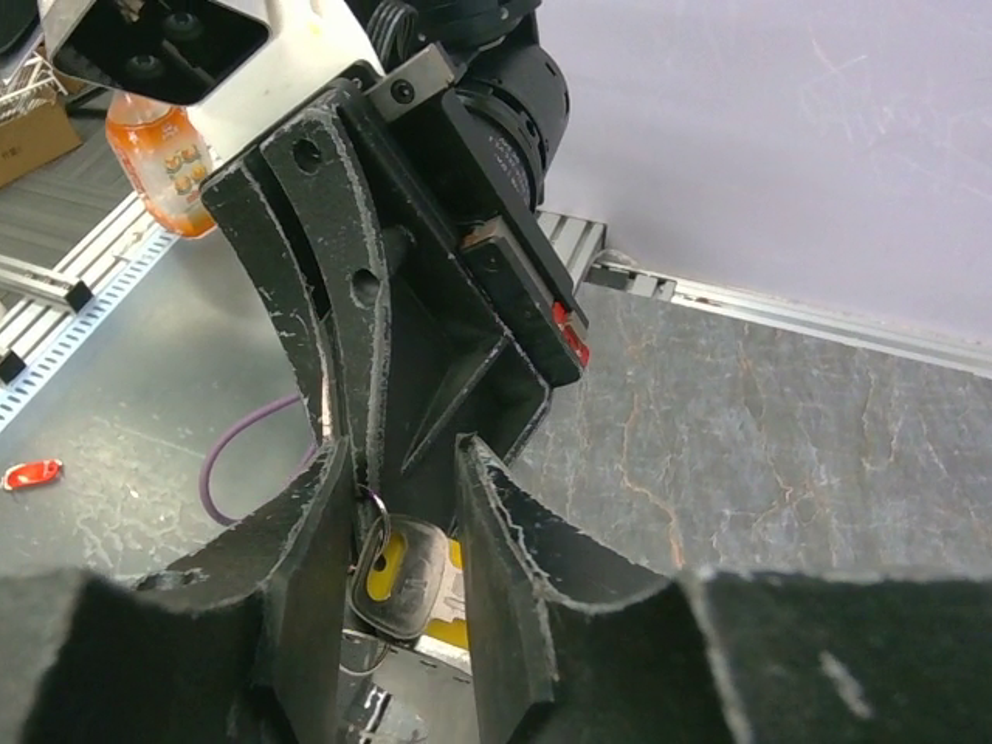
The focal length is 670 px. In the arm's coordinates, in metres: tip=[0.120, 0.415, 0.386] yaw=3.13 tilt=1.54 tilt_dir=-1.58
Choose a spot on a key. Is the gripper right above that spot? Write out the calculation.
Key: at (386, 568)
Spot straight below the gripper: (410, 474)
Offset right in the image ≈ -0.006 m
Offset up in the image ≈ -0.021 m
Image right, in the arm's axes = (cos(yaw), sin(yaw)) = (cos(3.13), sin(3.13)) = (-1.000, 0.012)
Image up, in the arm's axes = (-sin(yaw), cos(yaw)) = (-0.012, -1.000)
Move = offset right × image right + offset up × image up = -0.006 × (-1.000, 0.012) + (-0.021) × (-0.012, -1.000) = (0.006, 0.021) m
Goal = tip + move = (0.120, 0.415) + (0.006, 0.021) = (0.126, 0.436) m
Length of the move = √(0.006² + 0.021²) = 0.022 m
Lined up (within 0.02 m)? 0.022 ≥ 0.02, so no
